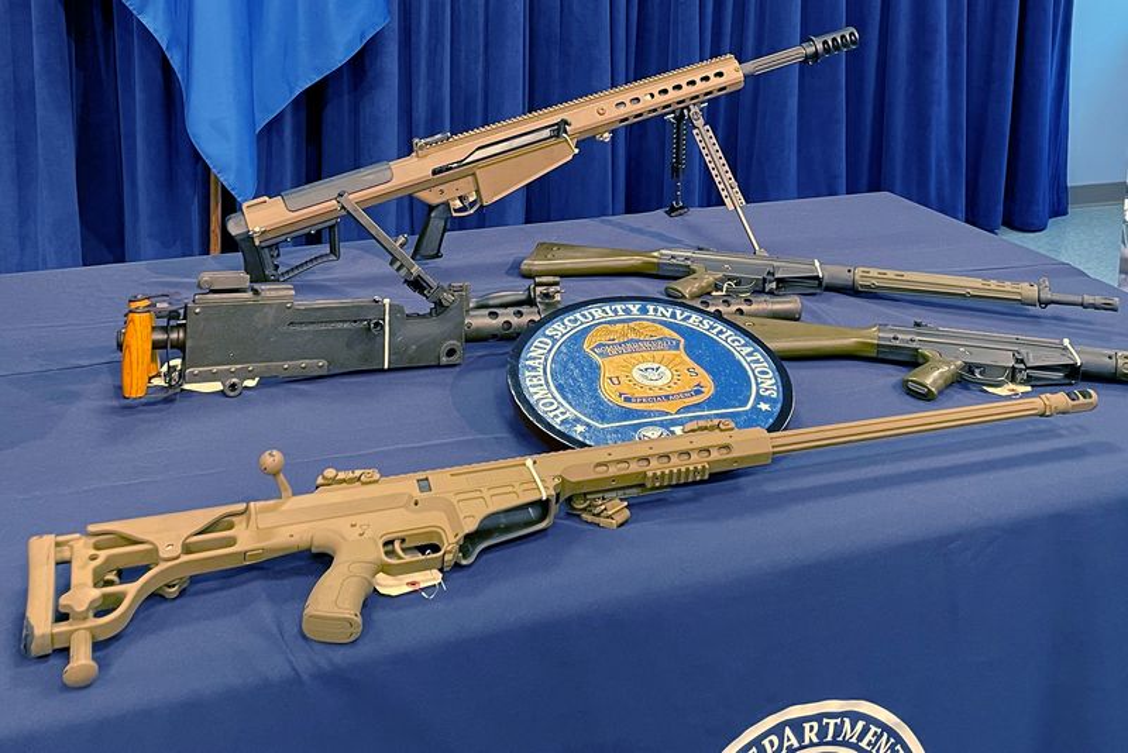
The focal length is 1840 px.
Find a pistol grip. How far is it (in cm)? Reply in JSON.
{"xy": [340, 590], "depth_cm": 213.0}
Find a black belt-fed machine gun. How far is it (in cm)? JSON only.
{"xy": [312, 330], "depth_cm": 271.5}
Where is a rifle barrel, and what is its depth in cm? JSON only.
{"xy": [931, 420], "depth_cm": 243.4}
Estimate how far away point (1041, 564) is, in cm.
241.6
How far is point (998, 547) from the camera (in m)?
2.389
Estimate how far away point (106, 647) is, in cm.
209.2
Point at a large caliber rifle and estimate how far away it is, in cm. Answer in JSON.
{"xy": [403, 526], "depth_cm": 221.7}
